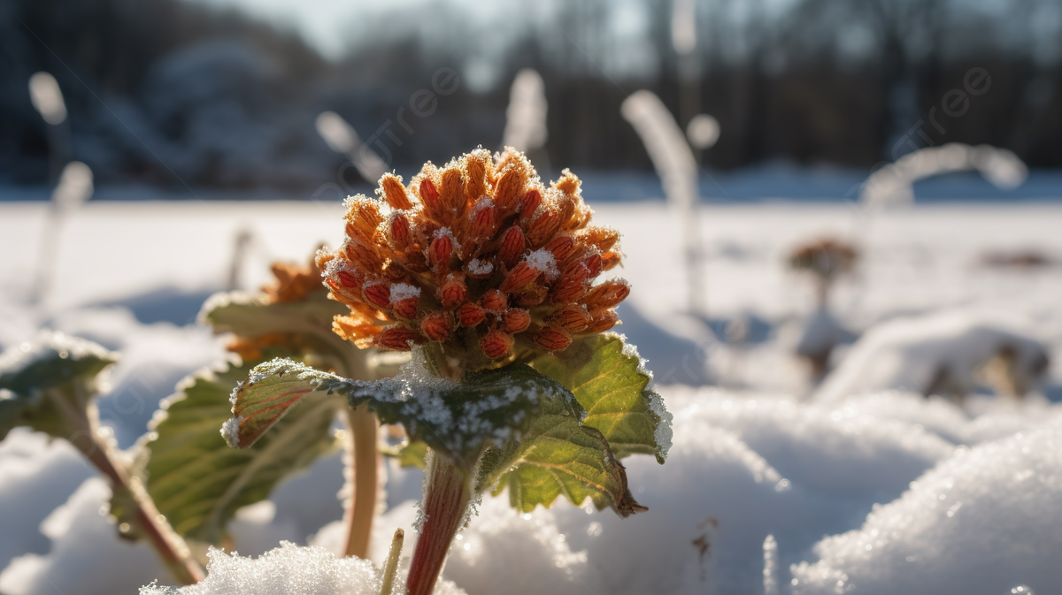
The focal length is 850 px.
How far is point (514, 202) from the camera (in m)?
0.121
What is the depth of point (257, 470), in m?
0.174
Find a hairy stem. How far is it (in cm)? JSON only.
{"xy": [140, 507], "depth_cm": 17.2}
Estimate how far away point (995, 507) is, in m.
0.154
